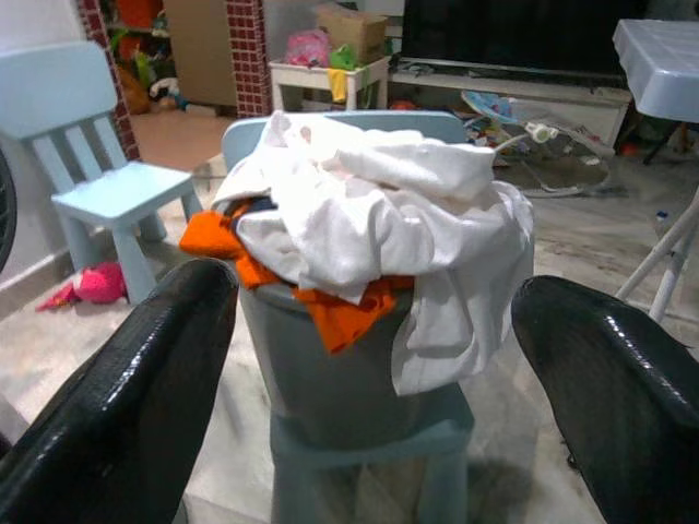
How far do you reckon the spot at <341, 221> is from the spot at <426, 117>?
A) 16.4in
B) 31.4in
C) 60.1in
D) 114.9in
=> A
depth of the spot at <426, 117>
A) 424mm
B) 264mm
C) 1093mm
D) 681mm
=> D
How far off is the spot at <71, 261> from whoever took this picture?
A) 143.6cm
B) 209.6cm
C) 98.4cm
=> A
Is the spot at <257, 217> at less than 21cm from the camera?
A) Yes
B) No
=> B
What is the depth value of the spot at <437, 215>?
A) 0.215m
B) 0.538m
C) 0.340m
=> C
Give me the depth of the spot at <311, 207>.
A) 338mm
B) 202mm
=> A
